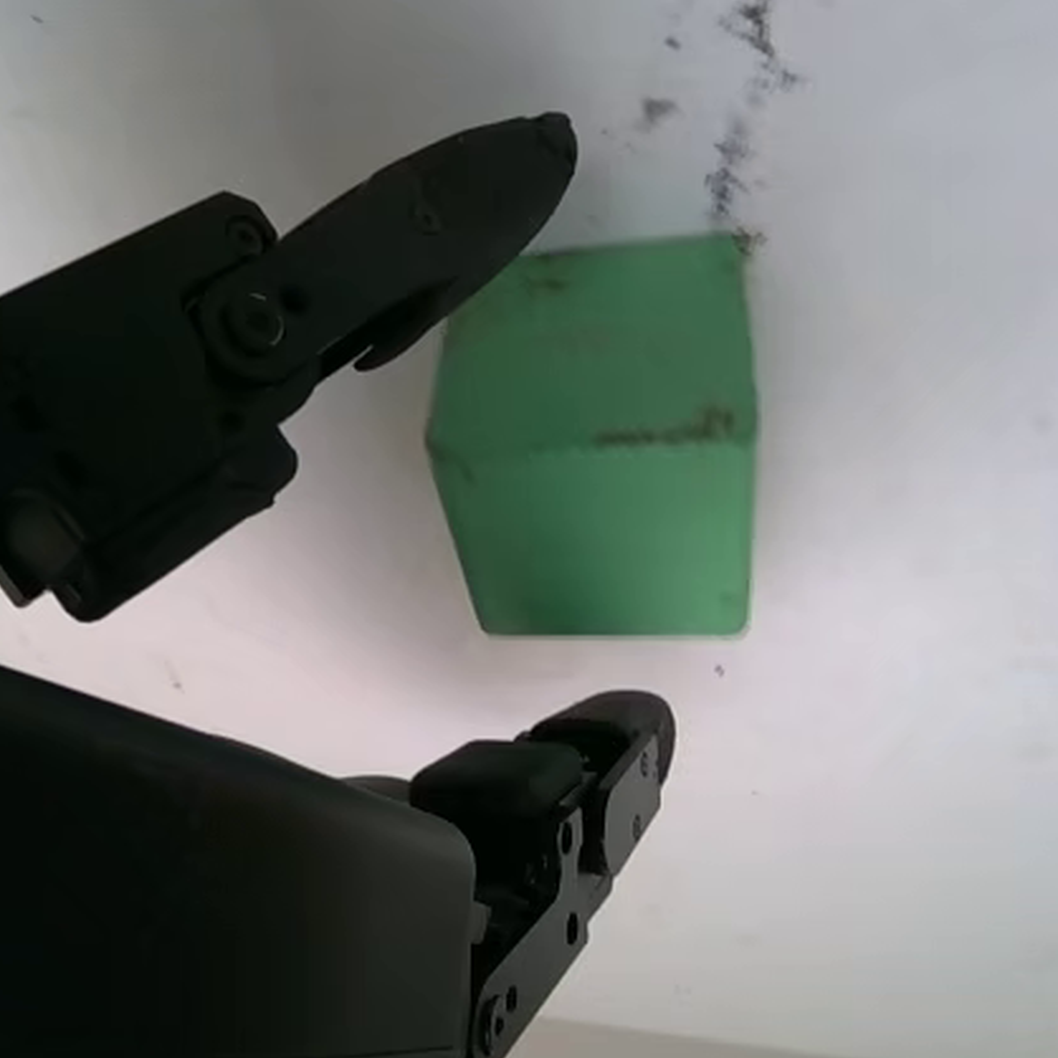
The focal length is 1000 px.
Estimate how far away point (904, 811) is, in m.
0.33
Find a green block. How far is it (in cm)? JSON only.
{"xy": [596, 391], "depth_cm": 15.2}
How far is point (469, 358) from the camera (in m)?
0.16
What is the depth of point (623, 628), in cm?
18.0
